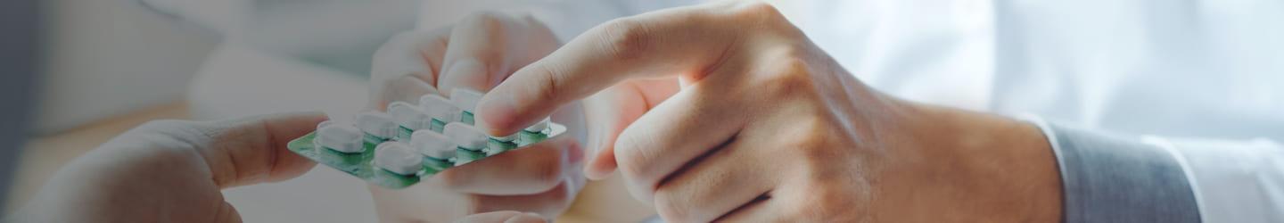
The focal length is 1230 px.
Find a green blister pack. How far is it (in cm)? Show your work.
Location: (411, 141)
Edges: (291, 149), (565, 128)
Size in the image = sqrt((565 - 291)**2 + (149 - 128)**2) = 275 px
Real size ~ 8.8 cm
Depth = focal length * real size / size in the image = 1230 * 8.8 / 275 = 39.4 cm
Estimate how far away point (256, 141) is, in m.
0.367
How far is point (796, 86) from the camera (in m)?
0.472
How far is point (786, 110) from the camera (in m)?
0.478
